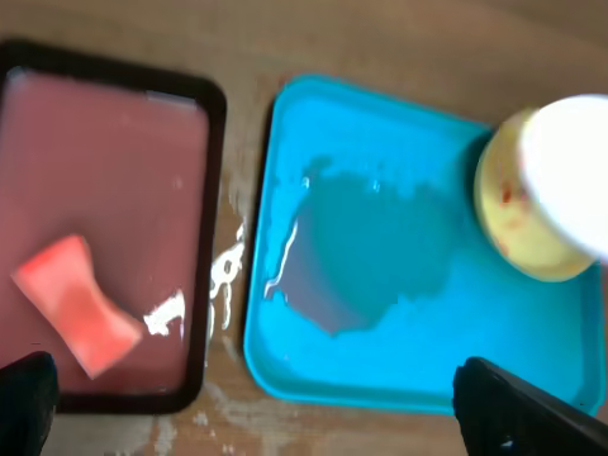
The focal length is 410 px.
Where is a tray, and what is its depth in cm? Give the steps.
Location: (389, 297)
Endpoints: (419, 410), (451, 115)
Size in the image = √((451 − 419)² + (410 − 115)²) = 297 px
Real size ≈ 30.9 cm
Distance from the camera = focal length × real size ÷ size in the image = 410 × 30.9 ÷ 297 = 42.7 cm
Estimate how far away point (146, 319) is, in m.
0.34
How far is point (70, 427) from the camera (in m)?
0.31
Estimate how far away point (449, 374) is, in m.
0.41
